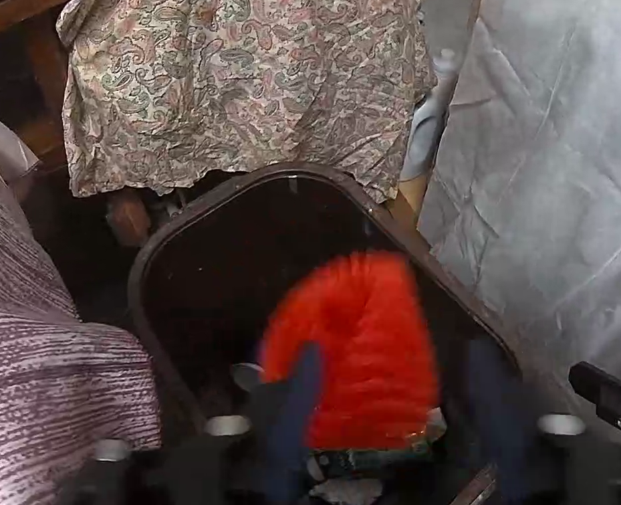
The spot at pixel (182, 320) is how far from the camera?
376 mm
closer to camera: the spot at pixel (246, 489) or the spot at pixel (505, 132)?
the spot at pixel (246, 489)
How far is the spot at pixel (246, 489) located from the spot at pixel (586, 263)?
426 mm
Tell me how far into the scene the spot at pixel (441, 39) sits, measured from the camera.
803 mm
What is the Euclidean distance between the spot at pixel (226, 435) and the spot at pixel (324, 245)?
336 mm
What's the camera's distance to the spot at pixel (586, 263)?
365 mm
